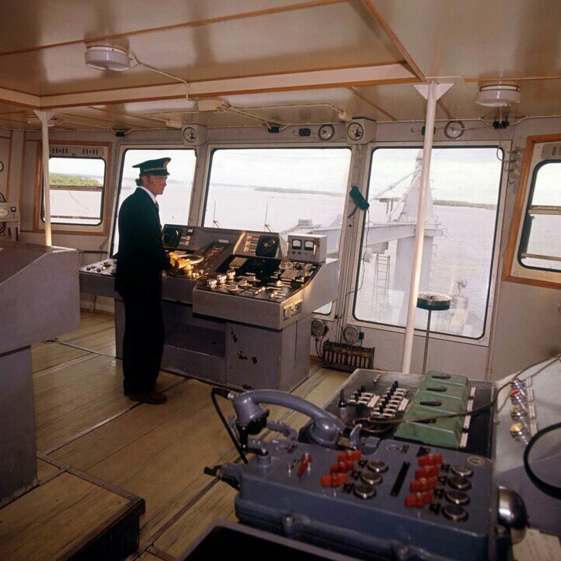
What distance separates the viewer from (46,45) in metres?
2.64

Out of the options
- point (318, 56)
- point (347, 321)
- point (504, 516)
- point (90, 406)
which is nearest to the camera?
point (504, 516)

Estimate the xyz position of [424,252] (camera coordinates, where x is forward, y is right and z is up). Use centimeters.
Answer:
(446, 139, 27)

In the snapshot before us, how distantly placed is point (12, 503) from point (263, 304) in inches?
73.9

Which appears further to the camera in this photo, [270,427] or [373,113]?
[373,113]

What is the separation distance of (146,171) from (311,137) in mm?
1997

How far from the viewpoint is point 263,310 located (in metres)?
3.39

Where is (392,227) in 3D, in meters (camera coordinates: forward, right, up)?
(4.60, 1.12, 0.53)

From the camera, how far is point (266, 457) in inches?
44.7

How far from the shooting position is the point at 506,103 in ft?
9.81

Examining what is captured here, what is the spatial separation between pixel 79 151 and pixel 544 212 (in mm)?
5581

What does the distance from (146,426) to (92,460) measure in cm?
50

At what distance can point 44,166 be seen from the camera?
4.39 meters

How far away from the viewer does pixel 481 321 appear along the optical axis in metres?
4.20

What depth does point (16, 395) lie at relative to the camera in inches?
88.7

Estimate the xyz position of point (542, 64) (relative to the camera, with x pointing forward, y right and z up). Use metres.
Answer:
(2.41, 1.37, 1.13)

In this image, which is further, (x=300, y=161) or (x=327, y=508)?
(x=300, y=161)

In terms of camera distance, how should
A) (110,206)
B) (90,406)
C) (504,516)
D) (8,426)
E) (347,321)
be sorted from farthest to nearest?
(110,206)
(347,321)
(90,406)
(8,426)
(504,516)

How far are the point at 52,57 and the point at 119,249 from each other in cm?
134

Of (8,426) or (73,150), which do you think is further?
(73,150)

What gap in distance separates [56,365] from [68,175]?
3.08 meters

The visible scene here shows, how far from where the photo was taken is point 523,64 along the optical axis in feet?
7.95

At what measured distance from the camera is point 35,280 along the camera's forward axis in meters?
2.09
